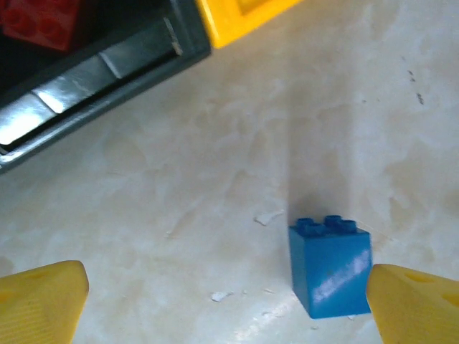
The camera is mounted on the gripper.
> The blue lego seen at (330, 266) — depth? Give it in centimetres.
approximately 13.1cm
> how much do we shift the wrist sideways to center the fingers on the blue lego seen at (330, 266)
Give it in centimetres.
right 4.8cm
